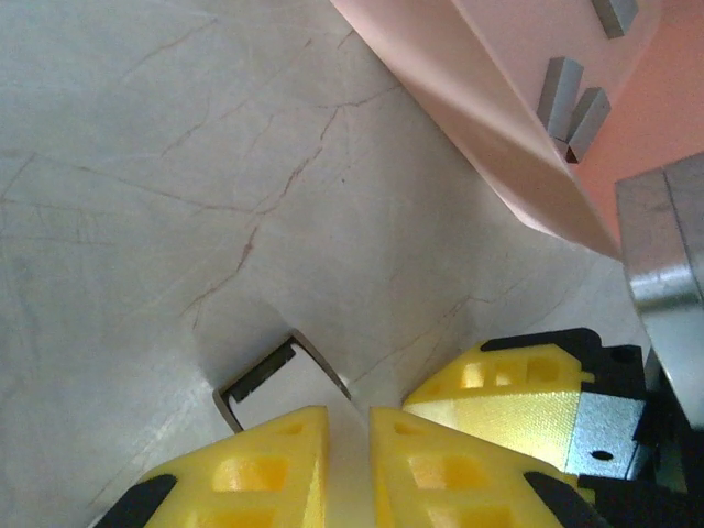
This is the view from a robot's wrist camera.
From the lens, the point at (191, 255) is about 11 centimetres away.
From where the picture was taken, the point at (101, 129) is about 9 centimetres away.
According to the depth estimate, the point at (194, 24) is 9 centimetres from the camera.
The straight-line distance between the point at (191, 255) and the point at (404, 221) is 7 centimetres.
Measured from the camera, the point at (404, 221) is 14 centimetres away.
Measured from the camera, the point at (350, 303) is 14 centimetres away.
